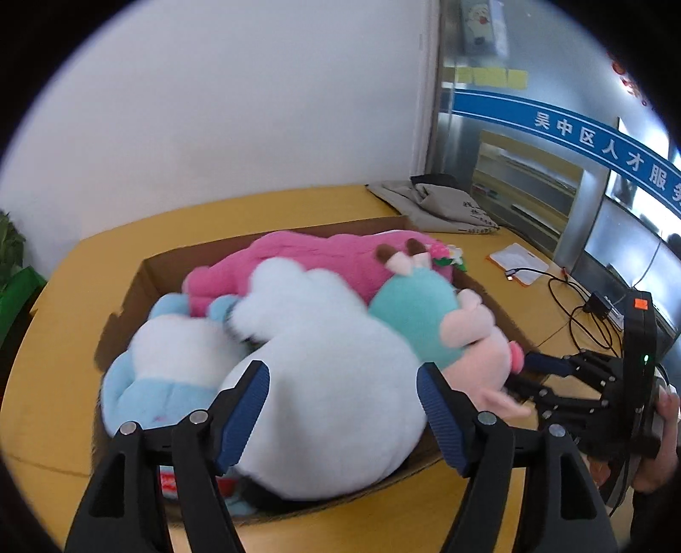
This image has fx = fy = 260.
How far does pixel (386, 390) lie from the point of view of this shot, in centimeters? 14.7
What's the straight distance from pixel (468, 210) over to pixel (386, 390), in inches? 26.9
